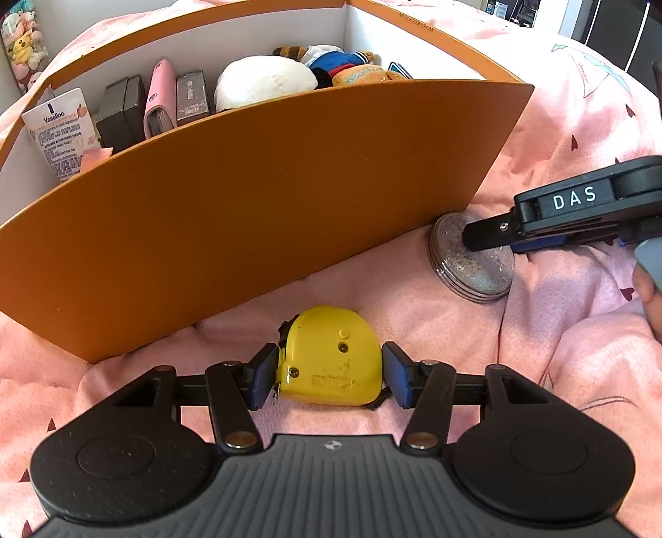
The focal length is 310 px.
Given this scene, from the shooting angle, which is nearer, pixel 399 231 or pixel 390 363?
pixel 390 363

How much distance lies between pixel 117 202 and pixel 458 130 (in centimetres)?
15.1

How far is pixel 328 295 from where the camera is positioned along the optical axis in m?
0.18

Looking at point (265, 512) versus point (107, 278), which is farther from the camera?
point (107, 278)

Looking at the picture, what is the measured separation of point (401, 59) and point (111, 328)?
0.920 feet

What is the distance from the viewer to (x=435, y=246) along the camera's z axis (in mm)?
190

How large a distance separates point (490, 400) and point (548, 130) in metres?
0.27

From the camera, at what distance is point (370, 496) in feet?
0.15

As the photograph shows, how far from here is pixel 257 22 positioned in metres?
0.20

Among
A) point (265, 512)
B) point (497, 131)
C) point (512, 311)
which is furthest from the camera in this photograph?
point (512, 311)

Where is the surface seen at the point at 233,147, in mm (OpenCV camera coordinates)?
(-31, -41, 88)

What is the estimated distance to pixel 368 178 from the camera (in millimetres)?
135

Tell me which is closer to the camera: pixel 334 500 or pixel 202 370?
pixel 334 500

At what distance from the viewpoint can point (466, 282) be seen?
7.03 inches

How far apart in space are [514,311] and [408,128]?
131mm

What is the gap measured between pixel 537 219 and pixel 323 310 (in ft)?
0.35

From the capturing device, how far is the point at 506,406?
6.7cm

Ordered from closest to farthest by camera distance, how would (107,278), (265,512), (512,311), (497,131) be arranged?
(265,512) → (107,278) → (497,131) → (512,311)

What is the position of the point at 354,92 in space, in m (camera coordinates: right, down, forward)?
(0.008, -0.062, 0.091)

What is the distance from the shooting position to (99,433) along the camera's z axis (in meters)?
0.05

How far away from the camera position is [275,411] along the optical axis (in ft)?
0.48

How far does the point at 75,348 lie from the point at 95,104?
8.36 inches

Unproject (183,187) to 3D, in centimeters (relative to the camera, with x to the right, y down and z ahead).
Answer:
(-4.9, -2.9, 9.1)
